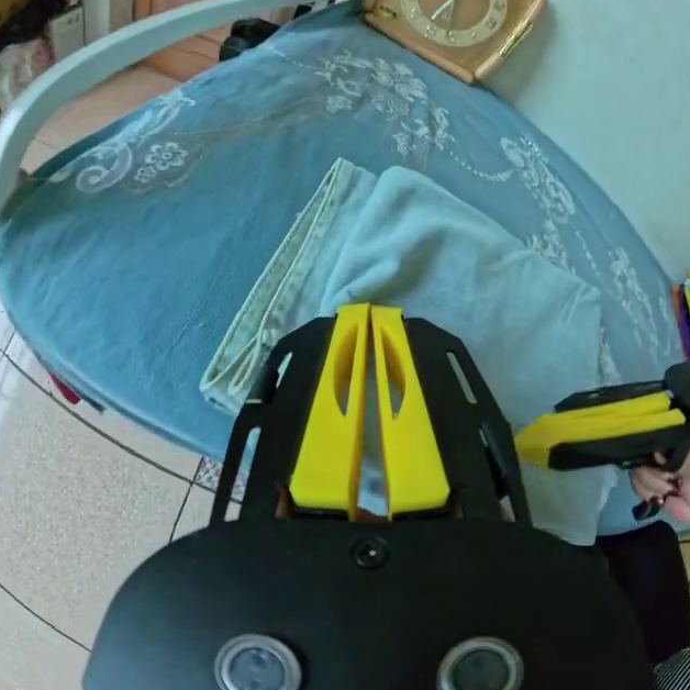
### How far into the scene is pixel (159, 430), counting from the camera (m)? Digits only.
0.30

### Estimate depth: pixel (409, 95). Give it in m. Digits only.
0.63

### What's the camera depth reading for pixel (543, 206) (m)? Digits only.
0.70

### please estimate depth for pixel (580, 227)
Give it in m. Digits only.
0.76

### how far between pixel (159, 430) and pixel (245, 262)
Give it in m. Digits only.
0.21

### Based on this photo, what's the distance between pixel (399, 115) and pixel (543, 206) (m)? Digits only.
0.47

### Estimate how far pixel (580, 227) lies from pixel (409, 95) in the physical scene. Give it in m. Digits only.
0.67

